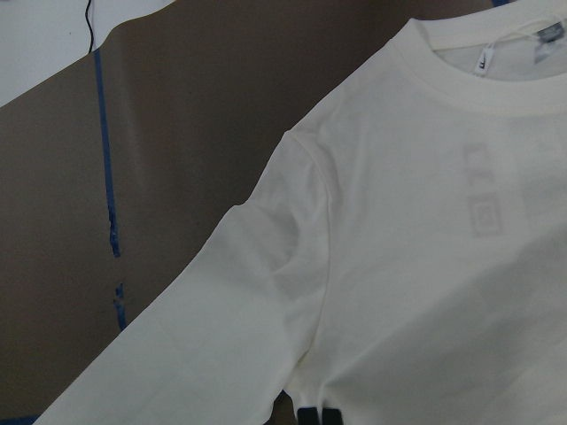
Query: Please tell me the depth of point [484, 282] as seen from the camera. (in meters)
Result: 0.272 meters
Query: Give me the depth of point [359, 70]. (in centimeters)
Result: 33.8 centimeters
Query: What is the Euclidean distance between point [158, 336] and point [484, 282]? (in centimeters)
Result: 28.1 centimeters
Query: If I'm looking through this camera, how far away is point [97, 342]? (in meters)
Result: 0.412 meters
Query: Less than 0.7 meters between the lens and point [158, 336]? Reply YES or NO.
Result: YES
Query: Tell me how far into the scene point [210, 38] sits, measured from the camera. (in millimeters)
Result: 414 millimeters
